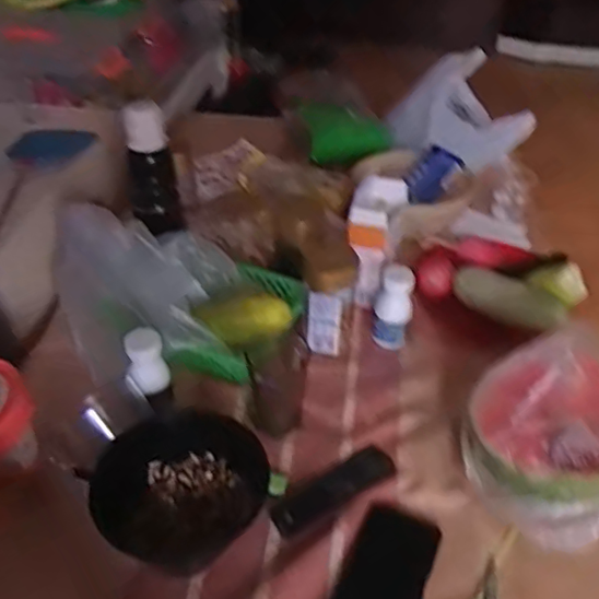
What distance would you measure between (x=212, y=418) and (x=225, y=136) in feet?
2.894

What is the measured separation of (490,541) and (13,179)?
0.804m

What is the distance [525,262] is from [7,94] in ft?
3.217

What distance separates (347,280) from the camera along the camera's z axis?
2.530 feet

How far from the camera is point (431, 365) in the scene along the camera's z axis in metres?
0.821

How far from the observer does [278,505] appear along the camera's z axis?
2.175 ft

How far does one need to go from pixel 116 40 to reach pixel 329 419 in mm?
998

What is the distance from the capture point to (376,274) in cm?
87.3

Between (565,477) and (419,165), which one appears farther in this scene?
(419,165)

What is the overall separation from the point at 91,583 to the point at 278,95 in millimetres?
1840

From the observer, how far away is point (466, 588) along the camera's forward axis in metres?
0.600

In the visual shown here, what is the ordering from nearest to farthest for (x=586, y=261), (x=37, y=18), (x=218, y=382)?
(x=218, y=382)
(x=37, y=18)
(x=586, y=261)

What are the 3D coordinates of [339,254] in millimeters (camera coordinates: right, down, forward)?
(49, -55, 773)

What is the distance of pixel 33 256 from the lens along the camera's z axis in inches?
33.18

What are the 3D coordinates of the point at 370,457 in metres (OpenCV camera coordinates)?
(0.080, 0.178, 0.713)

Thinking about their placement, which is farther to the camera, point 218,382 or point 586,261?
point 586,261

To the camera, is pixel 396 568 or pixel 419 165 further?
pixel 419 165

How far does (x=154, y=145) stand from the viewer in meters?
0.871

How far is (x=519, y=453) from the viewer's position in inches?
23.03

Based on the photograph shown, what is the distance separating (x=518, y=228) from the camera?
1060mm

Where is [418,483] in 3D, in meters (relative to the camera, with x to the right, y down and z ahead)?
(0.129, 0.201, 0.688)

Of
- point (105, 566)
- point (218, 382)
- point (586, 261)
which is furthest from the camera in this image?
point (586, 261)

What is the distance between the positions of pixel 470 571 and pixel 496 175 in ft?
2.702
